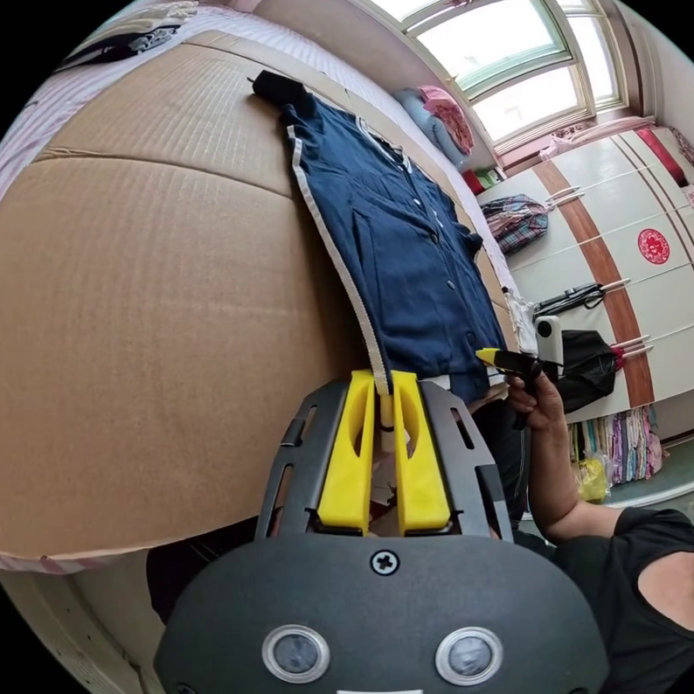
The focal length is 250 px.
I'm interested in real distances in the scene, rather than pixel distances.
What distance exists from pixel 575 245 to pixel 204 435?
3.656 m

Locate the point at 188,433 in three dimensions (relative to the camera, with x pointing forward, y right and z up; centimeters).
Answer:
(15.6, -12.0, -6.0)

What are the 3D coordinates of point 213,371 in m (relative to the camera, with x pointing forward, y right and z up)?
(0.186, -0.109, -0.017)

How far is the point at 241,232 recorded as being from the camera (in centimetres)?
24.2

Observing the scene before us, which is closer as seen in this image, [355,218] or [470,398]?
[355,218]

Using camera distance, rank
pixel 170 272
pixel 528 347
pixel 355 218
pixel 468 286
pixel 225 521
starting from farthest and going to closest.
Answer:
pixel 528 347 > pixel 468 286 > pixel 355 218 > pixel 170 272 > pixel 225 521

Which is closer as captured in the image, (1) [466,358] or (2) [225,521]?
(2) [225,521]

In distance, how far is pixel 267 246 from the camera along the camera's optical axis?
260mm

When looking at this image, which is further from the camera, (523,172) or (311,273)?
(523,172)

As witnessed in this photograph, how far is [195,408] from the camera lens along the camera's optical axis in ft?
0.545

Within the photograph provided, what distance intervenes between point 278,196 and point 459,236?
76.8 cm

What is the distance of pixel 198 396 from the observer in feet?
0.561

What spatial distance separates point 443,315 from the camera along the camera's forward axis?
1.583 ft

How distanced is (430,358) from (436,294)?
17.5 centimetres

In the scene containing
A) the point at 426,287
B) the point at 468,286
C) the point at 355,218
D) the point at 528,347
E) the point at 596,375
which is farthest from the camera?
the point at 596,375

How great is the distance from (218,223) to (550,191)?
3.927 metres

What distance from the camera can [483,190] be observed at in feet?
9.527

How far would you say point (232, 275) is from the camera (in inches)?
8.73

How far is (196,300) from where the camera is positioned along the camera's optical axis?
192mm

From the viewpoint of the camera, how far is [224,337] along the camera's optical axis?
200mm

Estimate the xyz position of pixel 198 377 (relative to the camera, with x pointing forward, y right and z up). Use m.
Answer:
(0.176, -0.118, -0.021)

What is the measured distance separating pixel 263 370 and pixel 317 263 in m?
0.160

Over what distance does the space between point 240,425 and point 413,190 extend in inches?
29.11
